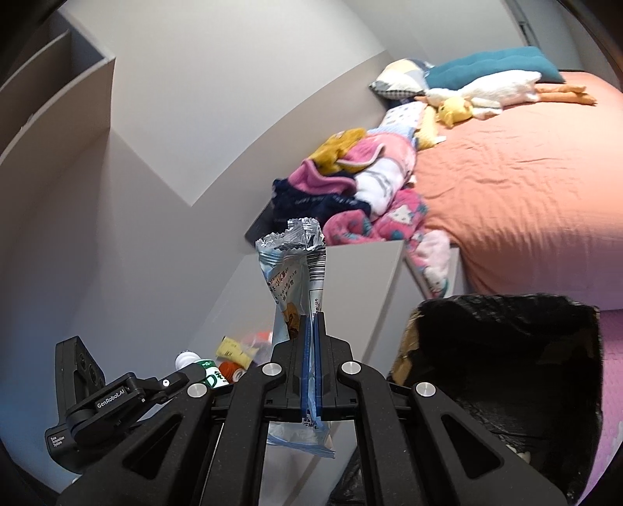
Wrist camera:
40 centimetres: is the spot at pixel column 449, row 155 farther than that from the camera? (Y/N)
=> Y
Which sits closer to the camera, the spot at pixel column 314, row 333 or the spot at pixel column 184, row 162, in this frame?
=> the spot at pixel column 314, row 333
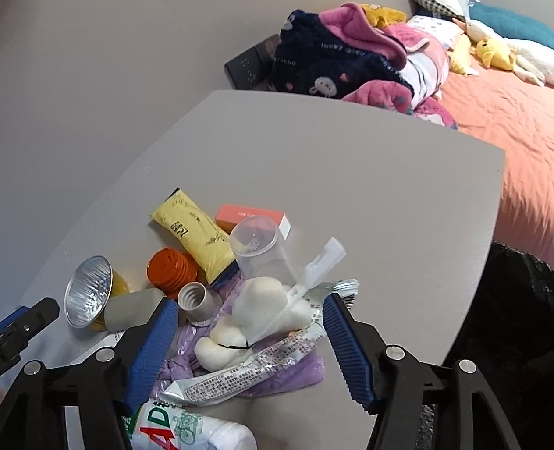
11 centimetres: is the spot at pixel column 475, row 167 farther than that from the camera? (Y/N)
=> Y
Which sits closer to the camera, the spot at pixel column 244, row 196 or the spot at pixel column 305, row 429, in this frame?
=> the spot at pixel column 305, row 429
